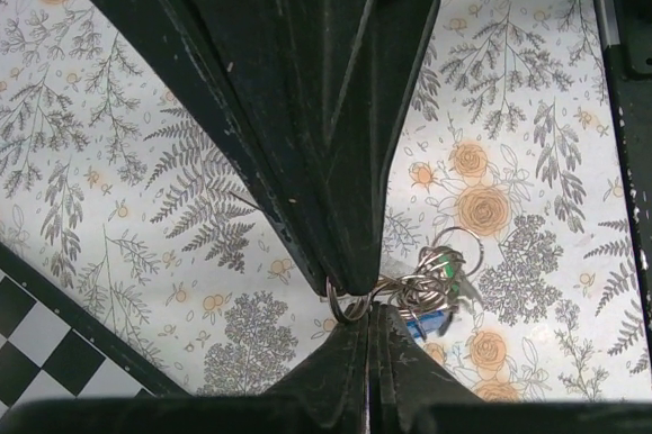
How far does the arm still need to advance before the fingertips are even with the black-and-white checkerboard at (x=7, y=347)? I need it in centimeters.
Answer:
Approx. 9.5 cm.
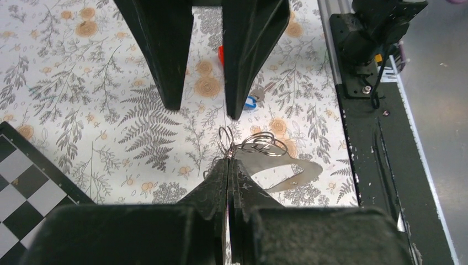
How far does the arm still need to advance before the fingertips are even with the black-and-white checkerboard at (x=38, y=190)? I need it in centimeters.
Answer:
Approx. 6.7 cm.
